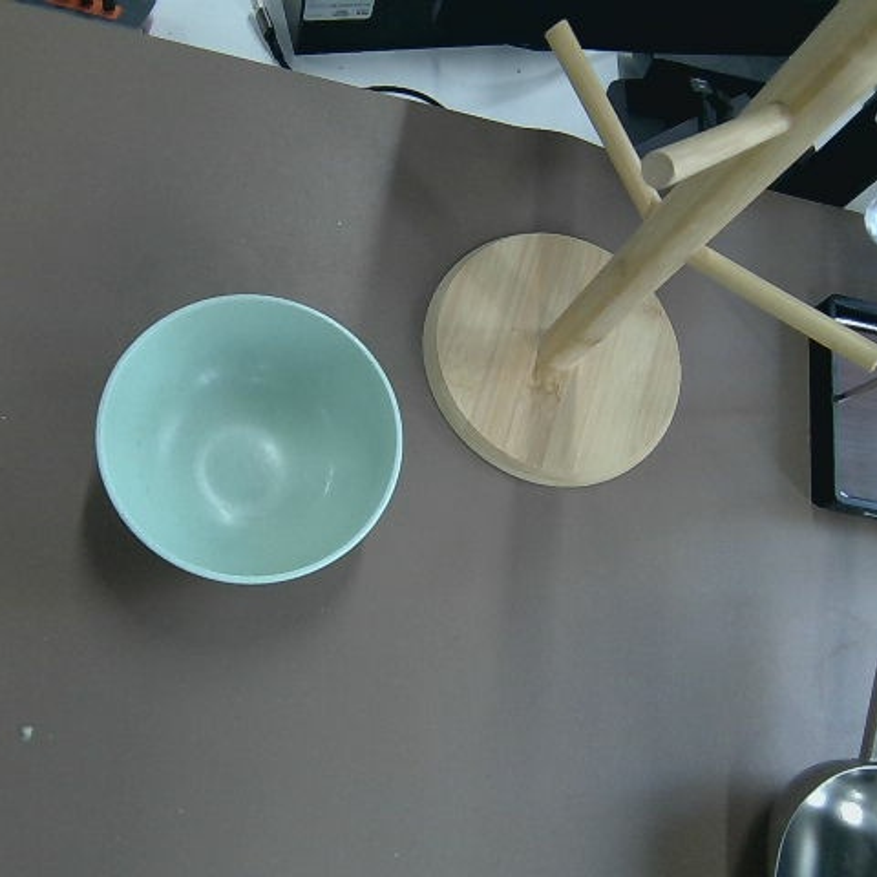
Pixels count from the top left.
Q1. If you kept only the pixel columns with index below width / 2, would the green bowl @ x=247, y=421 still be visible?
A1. Yes

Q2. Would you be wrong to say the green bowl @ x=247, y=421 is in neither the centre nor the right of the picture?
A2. No

